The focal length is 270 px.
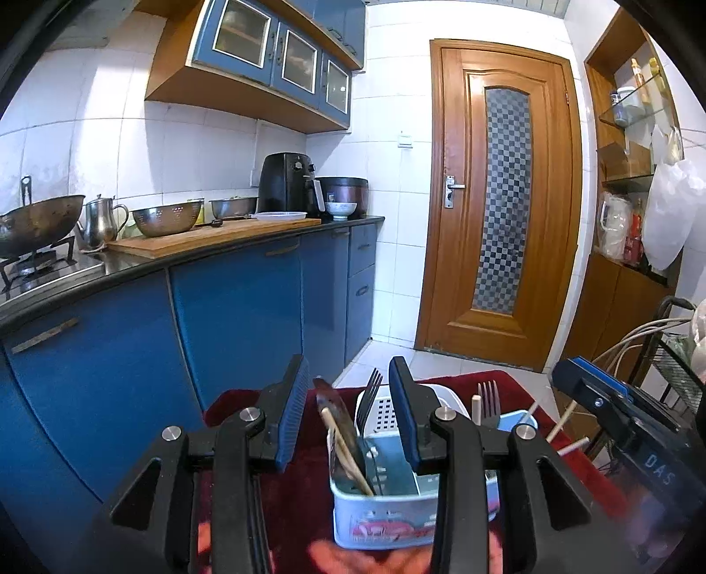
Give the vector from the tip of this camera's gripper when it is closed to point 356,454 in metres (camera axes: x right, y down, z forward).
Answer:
(0.003, 0.085, 0.049)

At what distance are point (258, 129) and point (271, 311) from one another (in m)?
1.006

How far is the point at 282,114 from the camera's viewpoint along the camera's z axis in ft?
3.542

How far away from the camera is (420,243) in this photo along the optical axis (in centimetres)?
148.6

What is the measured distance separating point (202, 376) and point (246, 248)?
0.334 meters

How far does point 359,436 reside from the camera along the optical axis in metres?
0.188

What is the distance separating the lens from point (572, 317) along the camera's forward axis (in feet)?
3.753

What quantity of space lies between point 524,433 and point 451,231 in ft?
4.802

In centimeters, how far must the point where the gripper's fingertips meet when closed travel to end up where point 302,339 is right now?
87.5

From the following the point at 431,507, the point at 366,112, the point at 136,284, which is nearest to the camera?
the point at 431,507

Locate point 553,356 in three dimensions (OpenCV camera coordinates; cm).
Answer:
(122.3, 37.5, 128.8)

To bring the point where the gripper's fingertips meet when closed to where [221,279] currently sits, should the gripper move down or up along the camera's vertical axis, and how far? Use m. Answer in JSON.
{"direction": "up", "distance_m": 0.071}

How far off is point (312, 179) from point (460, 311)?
1.076m

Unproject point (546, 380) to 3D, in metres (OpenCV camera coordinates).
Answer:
(1.173, 0.519, 1.283)

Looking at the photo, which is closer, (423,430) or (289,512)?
(423,430)

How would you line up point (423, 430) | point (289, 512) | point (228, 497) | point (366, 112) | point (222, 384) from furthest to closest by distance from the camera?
point (366, 112)
point (222, 384)
point (289, 512)
point (423, 430)
point (228, 497)

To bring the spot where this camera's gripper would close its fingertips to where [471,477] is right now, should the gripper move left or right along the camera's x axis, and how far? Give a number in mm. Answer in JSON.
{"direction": "right", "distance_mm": 30}

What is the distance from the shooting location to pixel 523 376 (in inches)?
53.01

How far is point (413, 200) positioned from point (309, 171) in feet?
2.048

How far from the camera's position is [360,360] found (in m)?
1.566

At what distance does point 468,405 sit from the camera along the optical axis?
0.421m

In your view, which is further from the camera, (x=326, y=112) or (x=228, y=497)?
(x=326, y=112)

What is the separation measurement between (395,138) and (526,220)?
85.9 centimetres

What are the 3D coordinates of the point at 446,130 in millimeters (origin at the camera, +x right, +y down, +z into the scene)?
(511, -890, 1220)

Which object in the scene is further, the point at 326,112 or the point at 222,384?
the point at 326,112

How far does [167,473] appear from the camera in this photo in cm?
4.9

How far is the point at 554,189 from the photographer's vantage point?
1.073 meters
